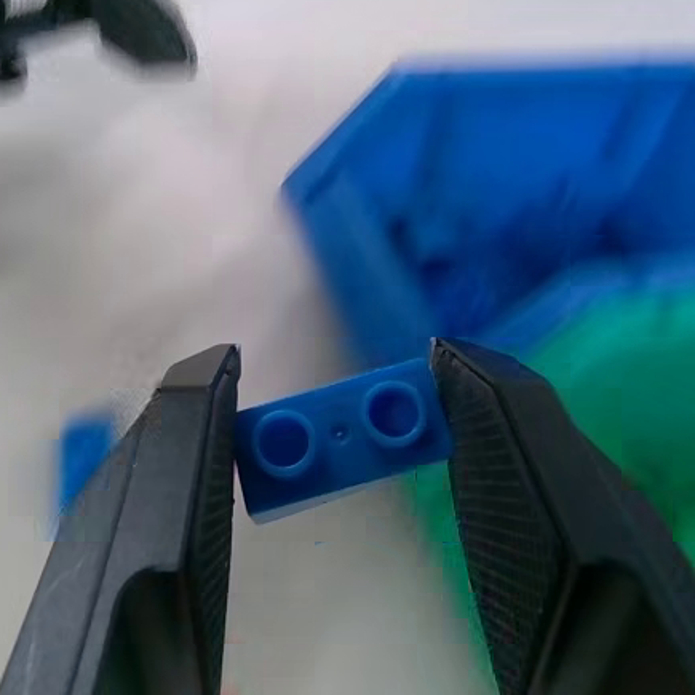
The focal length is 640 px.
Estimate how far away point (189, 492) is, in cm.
6.3
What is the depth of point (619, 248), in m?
0.277
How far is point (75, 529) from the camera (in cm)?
6.2
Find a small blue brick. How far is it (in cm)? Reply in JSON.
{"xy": [309, 448], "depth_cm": 9.0}
